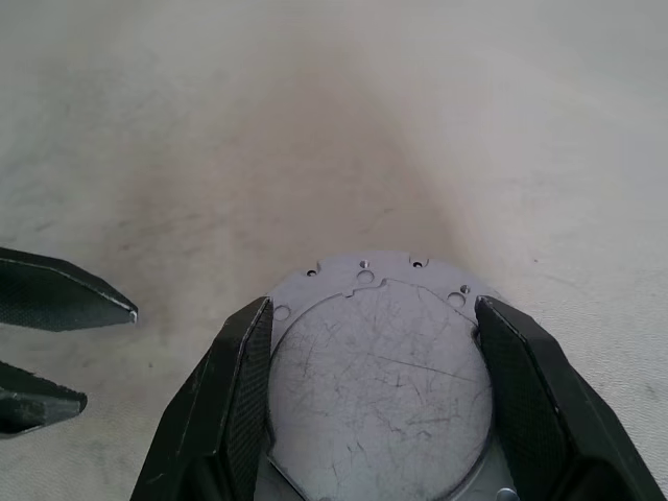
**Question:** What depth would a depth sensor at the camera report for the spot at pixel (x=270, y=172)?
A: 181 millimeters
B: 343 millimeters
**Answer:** A

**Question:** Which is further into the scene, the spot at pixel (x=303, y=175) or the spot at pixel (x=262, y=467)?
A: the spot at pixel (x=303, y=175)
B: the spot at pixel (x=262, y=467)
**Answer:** A

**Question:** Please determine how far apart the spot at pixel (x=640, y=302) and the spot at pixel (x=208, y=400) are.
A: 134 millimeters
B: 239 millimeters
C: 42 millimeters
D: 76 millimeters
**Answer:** A

